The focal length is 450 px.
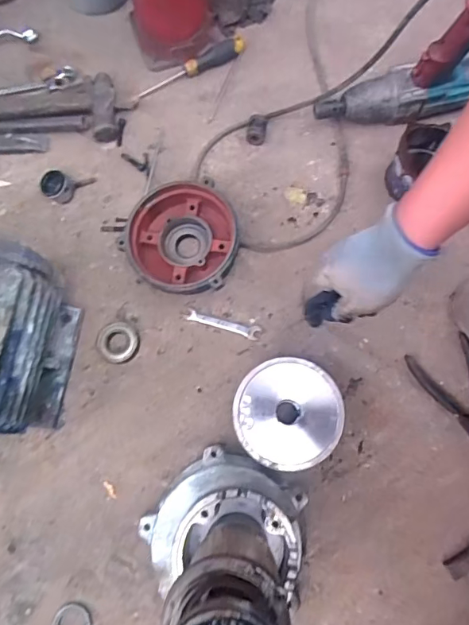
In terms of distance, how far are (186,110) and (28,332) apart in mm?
490

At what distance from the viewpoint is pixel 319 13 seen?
856mm

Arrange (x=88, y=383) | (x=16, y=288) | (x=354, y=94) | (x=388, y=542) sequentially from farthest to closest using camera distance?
(x=354, y=94) → (x=88, y=383) → (x=388, y=542) → (x=16, y=288)

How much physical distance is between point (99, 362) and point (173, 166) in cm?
34.3

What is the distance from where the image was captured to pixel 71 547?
59.7 cm

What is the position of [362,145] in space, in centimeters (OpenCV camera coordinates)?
(21.9, -28.5, 77.2)

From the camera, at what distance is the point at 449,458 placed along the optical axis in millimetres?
611

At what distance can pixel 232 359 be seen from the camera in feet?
2.148

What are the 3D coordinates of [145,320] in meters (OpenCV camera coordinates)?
(-0.134, 0.011, 0.685)

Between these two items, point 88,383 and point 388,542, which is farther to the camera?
point 88,383

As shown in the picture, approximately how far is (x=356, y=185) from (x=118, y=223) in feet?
1.293

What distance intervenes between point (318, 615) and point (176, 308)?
1.468 ft

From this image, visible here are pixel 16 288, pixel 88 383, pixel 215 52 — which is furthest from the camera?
pixel 215 52

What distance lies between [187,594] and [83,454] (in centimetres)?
37.4

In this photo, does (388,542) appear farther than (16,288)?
Yes

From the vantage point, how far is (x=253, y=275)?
695mm

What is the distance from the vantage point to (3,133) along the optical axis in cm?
77.6

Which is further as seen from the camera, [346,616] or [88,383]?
[88,383]

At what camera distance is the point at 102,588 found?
0.582m

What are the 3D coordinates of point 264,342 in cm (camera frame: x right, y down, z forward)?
(4.4, 4.4, 66.4)

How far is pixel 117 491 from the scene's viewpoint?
615 millimetres

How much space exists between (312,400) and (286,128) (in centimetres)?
47.0

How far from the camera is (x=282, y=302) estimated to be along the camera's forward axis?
0.682m
